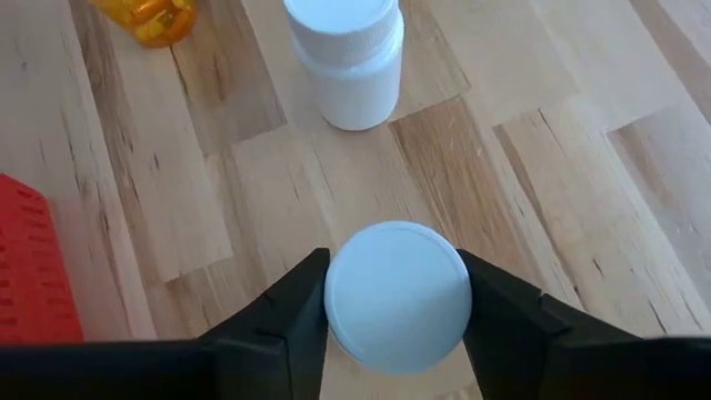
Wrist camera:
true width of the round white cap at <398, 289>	3.4 cm
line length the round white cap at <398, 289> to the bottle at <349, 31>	7.2 cm
